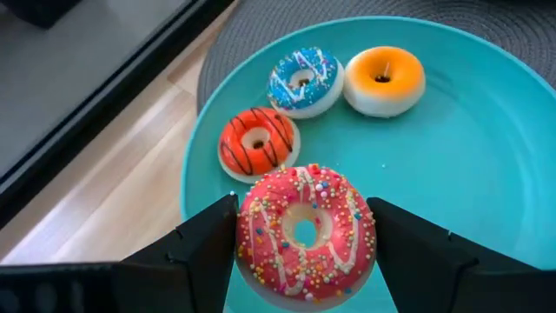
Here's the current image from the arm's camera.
Q1. depth from camera for point (105, 220)
A1. The depth is 18.8 cm.

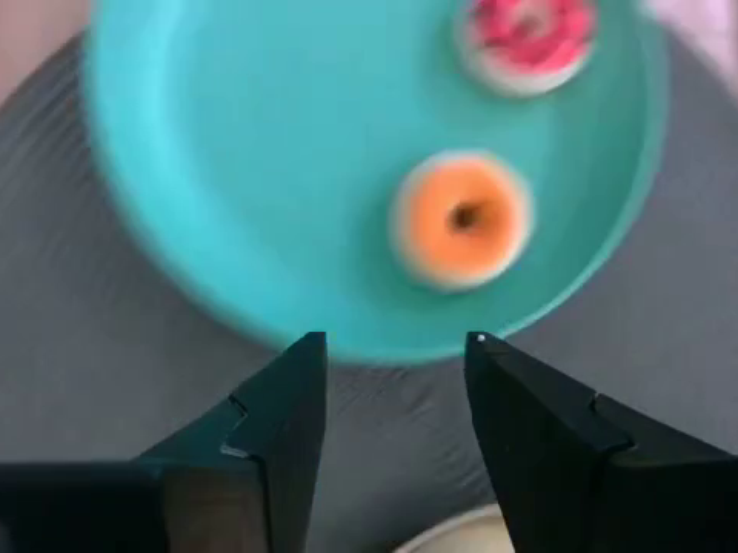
Q2. depth from camera for point (80, 306)
A2. The depth is 17.8 cm.

